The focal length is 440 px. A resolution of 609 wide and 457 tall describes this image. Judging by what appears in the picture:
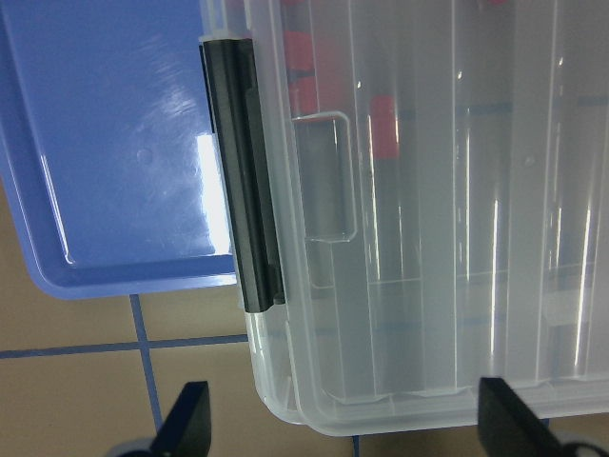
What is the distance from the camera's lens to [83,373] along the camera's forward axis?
0.517 metres

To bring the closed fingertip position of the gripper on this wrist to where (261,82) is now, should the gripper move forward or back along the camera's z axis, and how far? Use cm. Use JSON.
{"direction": "forward", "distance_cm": 10.8}

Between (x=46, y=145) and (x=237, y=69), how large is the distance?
0.282 metres

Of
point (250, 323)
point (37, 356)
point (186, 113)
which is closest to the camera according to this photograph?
point (250, 323)

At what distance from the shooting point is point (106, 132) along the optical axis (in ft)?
1.430

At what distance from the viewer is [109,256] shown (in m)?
0.473

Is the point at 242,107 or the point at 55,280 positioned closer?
the point at 242,107

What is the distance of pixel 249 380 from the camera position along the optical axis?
52.3 centimetres

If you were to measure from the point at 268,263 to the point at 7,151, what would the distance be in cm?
29.8

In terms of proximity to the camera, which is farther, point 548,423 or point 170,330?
point 548,423

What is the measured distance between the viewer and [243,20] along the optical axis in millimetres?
263

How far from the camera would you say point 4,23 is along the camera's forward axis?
0.404 meters

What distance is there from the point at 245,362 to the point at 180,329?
3.34 inches

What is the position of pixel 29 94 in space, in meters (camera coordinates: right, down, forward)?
(-0.268, -0.131, 0.424)

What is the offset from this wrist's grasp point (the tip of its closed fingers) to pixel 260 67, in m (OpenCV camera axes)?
(-0.041, -0.156, 0.106)

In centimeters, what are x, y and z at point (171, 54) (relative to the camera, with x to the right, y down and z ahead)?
(-12.8, -16.6, 41.6)

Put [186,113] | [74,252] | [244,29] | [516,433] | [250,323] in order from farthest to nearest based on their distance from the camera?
[74,252] > [186,113] > [250,323] > [244,29] > [516,433]

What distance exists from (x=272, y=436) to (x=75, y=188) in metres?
0.369

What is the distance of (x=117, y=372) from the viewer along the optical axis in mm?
518

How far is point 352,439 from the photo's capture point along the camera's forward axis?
0.551 meters

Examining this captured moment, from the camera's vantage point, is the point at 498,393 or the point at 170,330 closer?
the point at 498,393

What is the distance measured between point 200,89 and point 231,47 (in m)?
0.181

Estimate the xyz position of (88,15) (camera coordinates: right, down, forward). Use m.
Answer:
(-0.201, -0.198, 0.405)

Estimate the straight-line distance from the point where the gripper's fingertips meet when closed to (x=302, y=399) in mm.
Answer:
178

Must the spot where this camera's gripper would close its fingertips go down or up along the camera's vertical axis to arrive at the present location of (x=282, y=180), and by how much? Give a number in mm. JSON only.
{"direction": "up", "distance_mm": 90}

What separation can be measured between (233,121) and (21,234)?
30.2cm

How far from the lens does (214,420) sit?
0.539 metres
